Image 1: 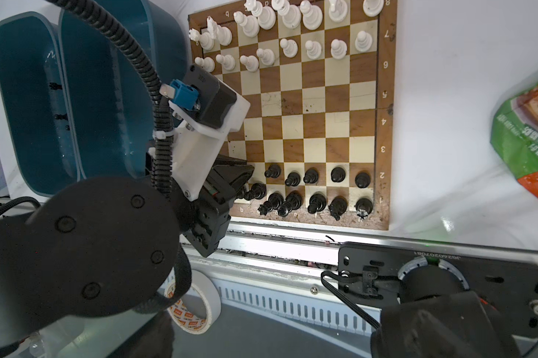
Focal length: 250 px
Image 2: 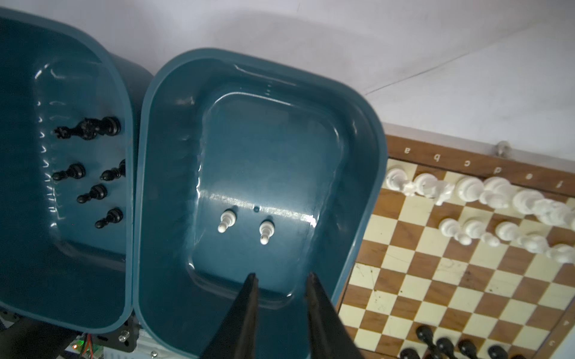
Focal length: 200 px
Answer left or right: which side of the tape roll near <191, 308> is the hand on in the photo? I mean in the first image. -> Right.
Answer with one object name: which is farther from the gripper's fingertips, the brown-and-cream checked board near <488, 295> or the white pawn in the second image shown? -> The brown-and-cream checked board.
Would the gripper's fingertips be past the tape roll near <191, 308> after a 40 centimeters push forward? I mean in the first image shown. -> Yes.
